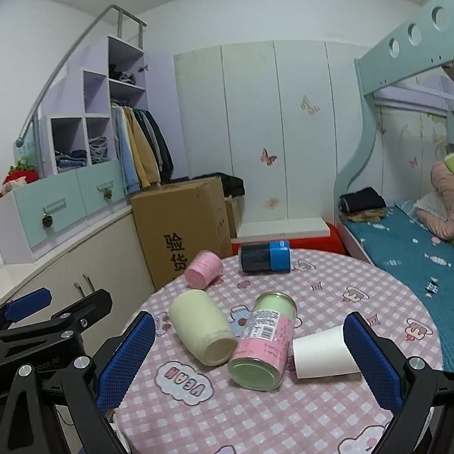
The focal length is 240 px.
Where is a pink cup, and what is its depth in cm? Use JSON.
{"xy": [205, 269], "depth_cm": 49.4}
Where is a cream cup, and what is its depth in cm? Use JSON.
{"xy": [201, 331], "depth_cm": 29.6}
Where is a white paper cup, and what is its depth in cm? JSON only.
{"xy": [320, 352], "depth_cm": 25.0}
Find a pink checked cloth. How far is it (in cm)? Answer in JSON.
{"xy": [267, 426], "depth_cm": 21.4}
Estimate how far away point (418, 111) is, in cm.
132.0
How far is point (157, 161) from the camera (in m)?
1.446
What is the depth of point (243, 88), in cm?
146.2
